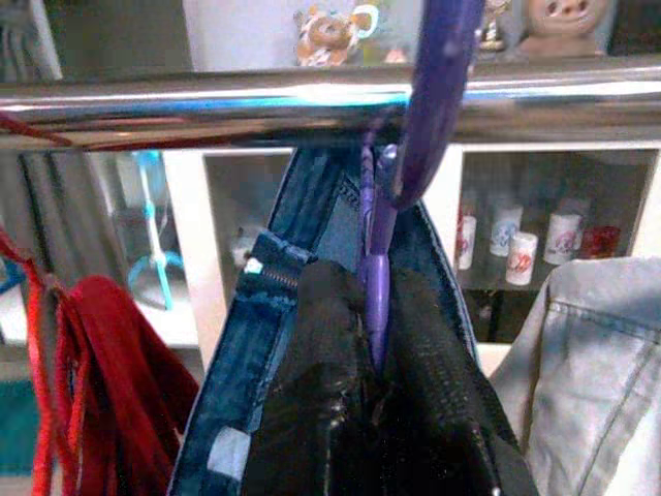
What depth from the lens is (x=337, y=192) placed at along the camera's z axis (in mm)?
193

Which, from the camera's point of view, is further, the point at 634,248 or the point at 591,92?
the point at 634,248

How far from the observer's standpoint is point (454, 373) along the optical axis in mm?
62

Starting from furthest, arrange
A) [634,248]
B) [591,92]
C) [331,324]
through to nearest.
1. [634,248]
2. [591,92]
3. [331,324]

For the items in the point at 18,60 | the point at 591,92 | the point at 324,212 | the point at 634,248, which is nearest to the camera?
the point at 591,92

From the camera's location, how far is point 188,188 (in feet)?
1.99

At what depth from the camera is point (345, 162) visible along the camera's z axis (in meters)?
0.18

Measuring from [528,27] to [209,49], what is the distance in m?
0.63

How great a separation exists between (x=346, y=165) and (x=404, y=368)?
130mm

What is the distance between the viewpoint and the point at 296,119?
0.382 feet

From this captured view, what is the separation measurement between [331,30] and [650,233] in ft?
2.05

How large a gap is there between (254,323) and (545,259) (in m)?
0.67

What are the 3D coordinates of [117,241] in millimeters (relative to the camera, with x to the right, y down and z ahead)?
(-565, -5, 1086)

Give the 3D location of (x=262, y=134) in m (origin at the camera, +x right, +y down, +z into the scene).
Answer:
(-0.020, -0.032, 0.122)

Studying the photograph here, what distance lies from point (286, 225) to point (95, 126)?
0.320 feet

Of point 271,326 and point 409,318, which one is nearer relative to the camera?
point 409,318

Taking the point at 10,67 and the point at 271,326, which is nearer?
the point at 271,326

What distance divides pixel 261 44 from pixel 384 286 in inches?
35.76

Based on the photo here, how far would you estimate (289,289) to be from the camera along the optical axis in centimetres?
20.8

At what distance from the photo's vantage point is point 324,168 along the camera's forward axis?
0.19 metres

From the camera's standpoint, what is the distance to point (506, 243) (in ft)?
2.42

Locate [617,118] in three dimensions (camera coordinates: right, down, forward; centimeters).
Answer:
(7.5, -3.3, 10.9)

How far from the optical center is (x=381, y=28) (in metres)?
0.75
